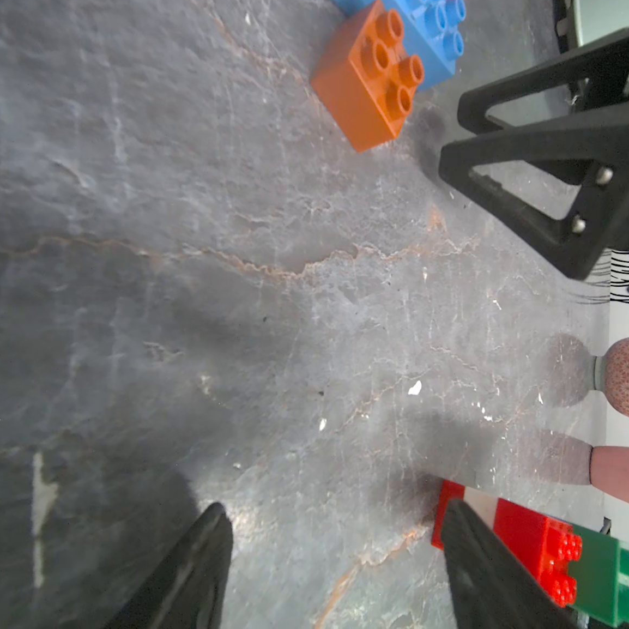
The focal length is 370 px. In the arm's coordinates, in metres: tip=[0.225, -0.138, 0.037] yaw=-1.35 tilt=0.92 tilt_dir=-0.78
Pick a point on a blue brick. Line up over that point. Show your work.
Blue brick: pixel (439, 12)
Spot straight below the gripper: (264, 476)
Offset right in the picture ≈ 0.072 m
Offset up in the picture ≈ 0.162 m
Picture right, in the arm's axes = (cos(yaw), sin(yaw)) = (cos(-1.35), sin(-1.35)) = (0.219, -0.976)
Picture up, in the arm's axes = (-sin(yaw), cos(yaw)) = (0.976, 0.219)
Move = offset right × picture right + offset up × picture up = 0.072 × (0.219, -0.976) + 0.162 × (0.976, 0.219) = (0.174, -0.035) m
Target = tip + move = (0.225, -0.138) + (0.174, -0.035) = (0.399, -0.173) m
Length of the move = √(0.174² + (-0.035)²) = 0.177 m
Lined up to begin with (within 0.02 m)? 0.177 ≥ 0.02, so no
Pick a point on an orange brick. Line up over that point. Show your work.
Orange brick: pixel (366, 78)
Spot straight below the gripper: (264, 476)
Offset right in the picture ≈ 0.028 m
Offset up in the picture ≈ 0.121 m
Picture right, in the arm's axes = (cos(yaw), sin(yaw)) = (cos(-1.35), sin(-1.35)) = (0.219, -0.976)
Picture up, in the arm's axes = (-sin(yaw), cos(yaw)) = (0.976, 0.219)
Move = offset right × picture right + offset up × picture up = 0.028 × (0.219, -0.976) + 0.121 × (0.976, 0.219) = (0.124, -0.001) m
Target = tip + move = (0.225, -0.138) + (0.124, -0.001) = (0.349, -0.139) m
Length of the move = √(0.124² + (-0.001)²) = 0.124 m
Lined up to begin with (within 0.02 m)? 0.124 ≥ 0.02, so no
